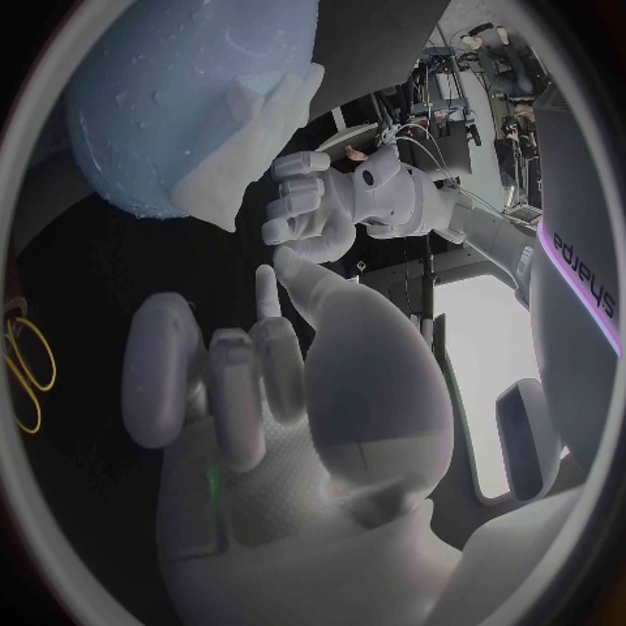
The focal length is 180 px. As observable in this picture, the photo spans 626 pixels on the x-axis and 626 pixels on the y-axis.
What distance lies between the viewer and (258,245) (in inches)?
40.81

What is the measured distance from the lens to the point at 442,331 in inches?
18.42
